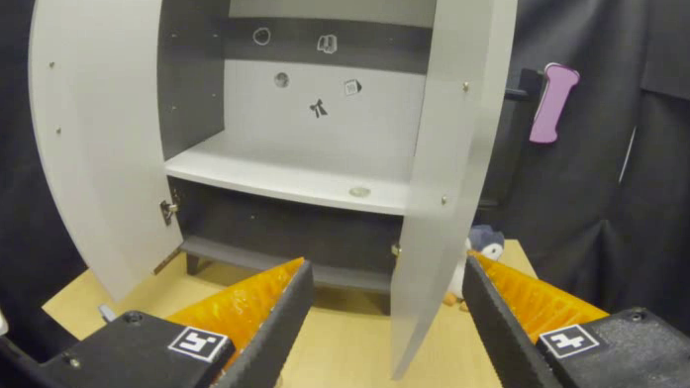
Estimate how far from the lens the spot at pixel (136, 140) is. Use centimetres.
About 45.1 cm.
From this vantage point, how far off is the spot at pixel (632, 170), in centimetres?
Close to 77.5 cm.
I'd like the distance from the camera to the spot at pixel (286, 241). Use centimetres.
Its depth is about 72.3 cm.
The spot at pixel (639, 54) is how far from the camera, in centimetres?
Estimated at 61.6 cm.
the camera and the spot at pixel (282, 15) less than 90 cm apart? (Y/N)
Y.
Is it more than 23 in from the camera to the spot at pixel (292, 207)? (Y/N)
Y.
